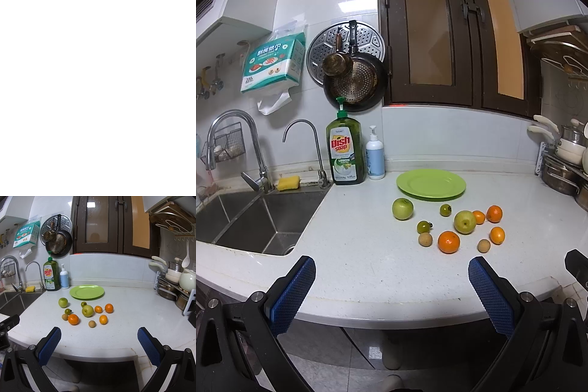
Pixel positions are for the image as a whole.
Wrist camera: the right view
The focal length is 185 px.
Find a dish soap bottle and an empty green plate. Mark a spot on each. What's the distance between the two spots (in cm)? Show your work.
Dish soap bottle: pixel (345, 150), depth ≈ 55.4 cm
Empty green plate: pixel (430, 183), depth ≈ 59.0 cm
Gap across the image ≈ 29.0 cm
Depth gap = 59.0 - 55.4 = 3.6 cm
Total distance = √(gap across the image² + depth gap²) = √(29.0² + 3.6²) = 29.2 cm
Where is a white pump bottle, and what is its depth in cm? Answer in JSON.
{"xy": [375, 155], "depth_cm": 59.8}
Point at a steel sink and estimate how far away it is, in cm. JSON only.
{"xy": [243, 219], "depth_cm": 51.9}
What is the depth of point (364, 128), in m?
0.64
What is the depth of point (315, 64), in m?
0.49
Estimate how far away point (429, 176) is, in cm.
64.2
